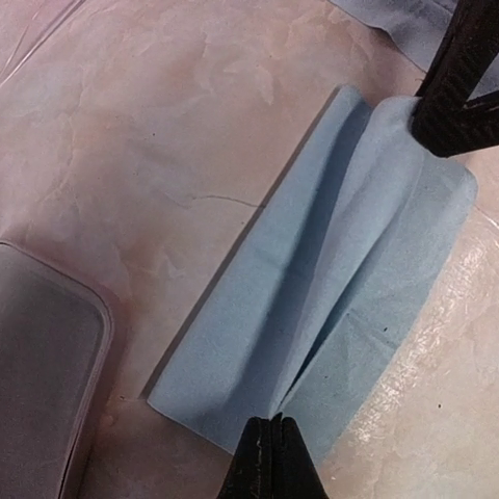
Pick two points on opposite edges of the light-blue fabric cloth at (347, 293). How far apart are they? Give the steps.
Real span: about 6.5 cm
Edges: (250, 231), (407, 331)
Span in the image = sqrt((407 - 250)^2 + (331 - 231)^2) = 186 px
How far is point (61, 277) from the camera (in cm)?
11.2
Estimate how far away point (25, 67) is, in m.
0.14
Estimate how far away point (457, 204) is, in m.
0.13
